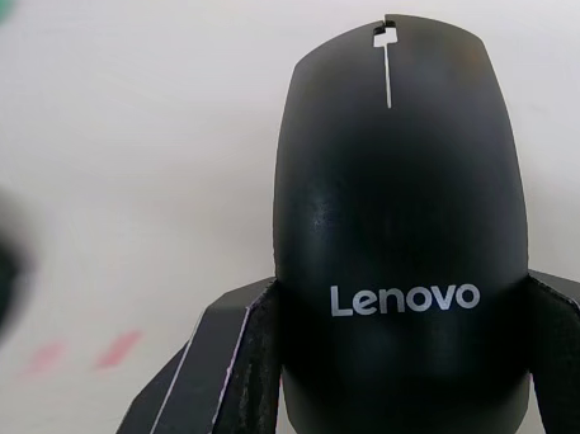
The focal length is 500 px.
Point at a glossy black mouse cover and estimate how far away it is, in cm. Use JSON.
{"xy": [402, 231], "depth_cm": 8.5}
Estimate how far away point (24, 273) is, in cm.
15.9
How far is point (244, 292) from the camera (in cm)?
8.8
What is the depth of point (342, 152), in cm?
9.2
